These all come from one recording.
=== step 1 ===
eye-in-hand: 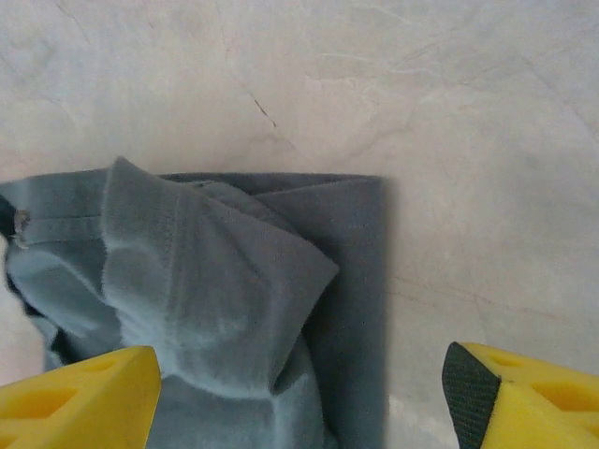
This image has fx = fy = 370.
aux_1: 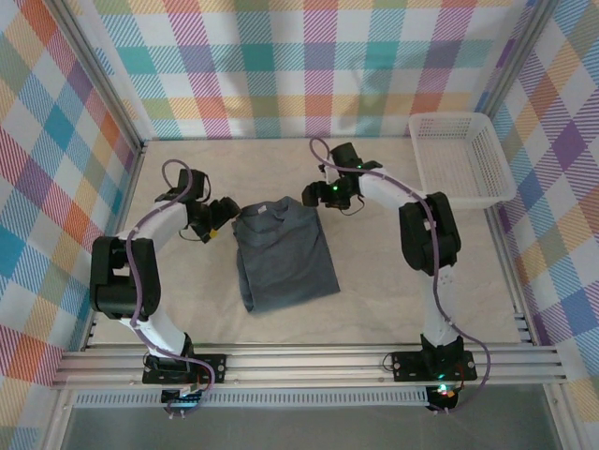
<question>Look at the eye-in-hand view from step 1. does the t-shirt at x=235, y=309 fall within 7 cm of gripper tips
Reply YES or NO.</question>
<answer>YES</answer>
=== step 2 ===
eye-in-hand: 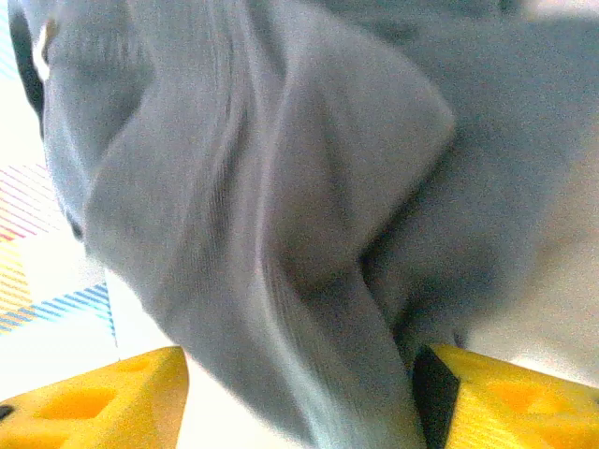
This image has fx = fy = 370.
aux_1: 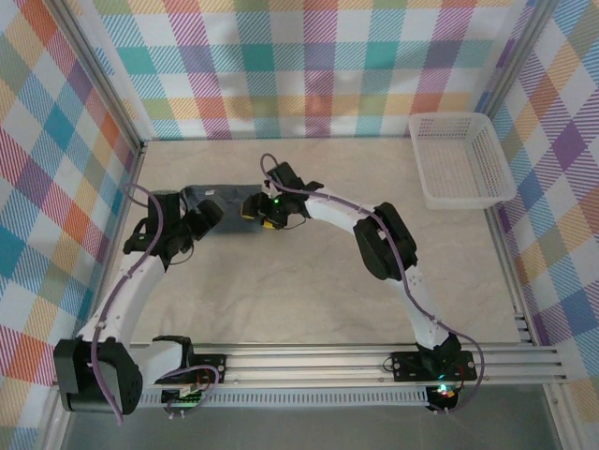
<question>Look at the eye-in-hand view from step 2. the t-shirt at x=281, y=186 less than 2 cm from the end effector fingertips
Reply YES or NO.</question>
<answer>NO</answer>
